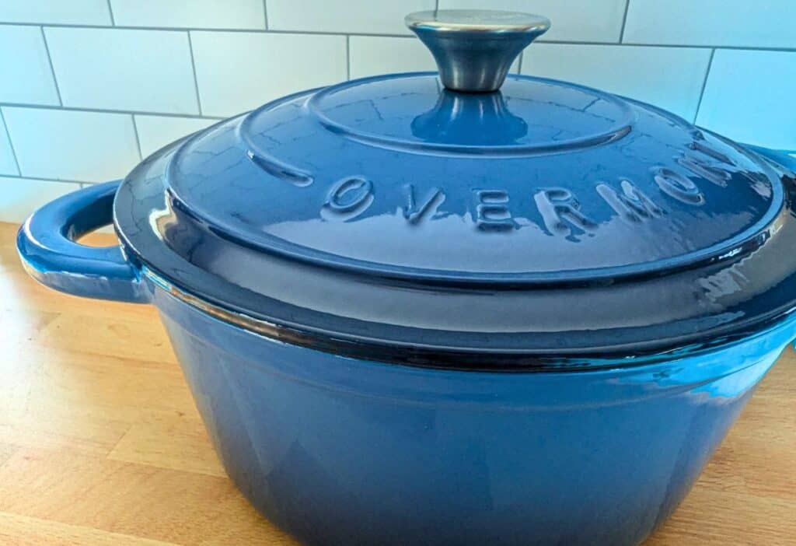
the letter m z-depth:
332 millimeters
Euclidean distance the pot side handle @ 77,258 to the letter m @ 630,201:
232 millimeters
max dimension of the letter m:
27 millimeters
